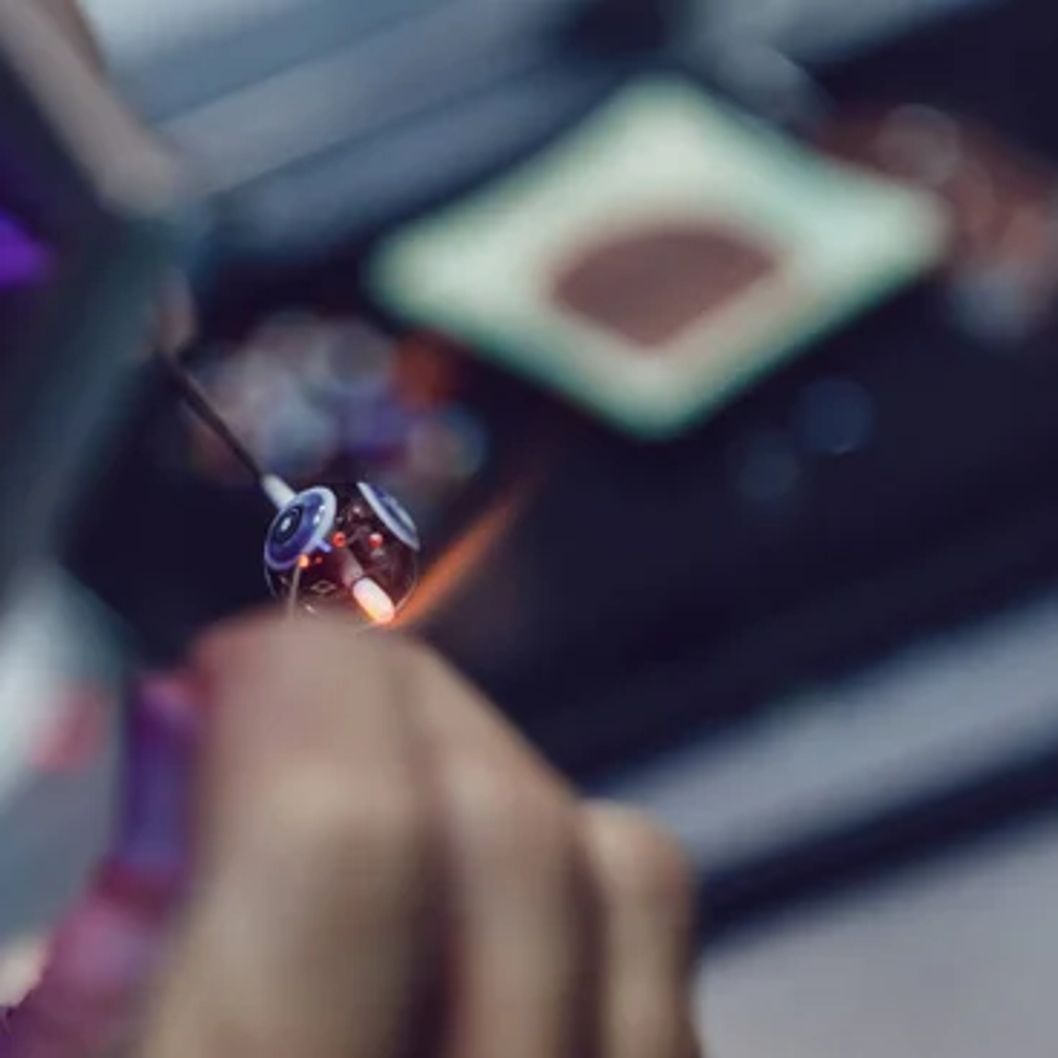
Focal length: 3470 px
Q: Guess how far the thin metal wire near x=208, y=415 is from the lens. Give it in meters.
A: Approximately 0.475 m
